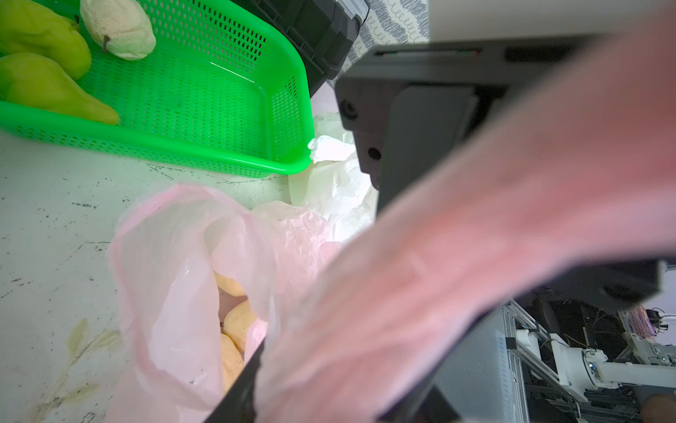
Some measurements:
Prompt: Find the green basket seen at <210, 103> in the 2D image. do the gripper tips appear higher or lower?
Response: Lower.

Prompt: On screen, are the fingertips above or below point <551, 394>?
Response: Above.

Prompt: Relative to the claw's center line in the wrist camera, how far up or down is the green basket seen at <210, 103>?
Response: Up by 2 in.

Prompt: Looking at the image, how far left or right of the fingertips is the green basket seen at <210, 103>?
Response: Left by 8 in.

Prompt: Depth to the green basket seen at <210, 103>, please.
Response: About 16 in.

